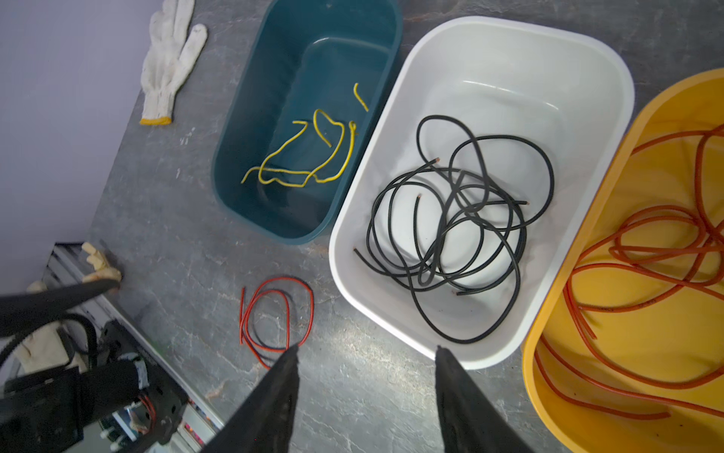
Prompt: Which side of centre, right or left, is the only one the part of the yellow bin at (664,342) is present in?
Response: Right.

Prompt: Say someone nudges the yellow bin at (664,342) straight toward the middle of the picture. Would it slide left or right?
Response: Left.

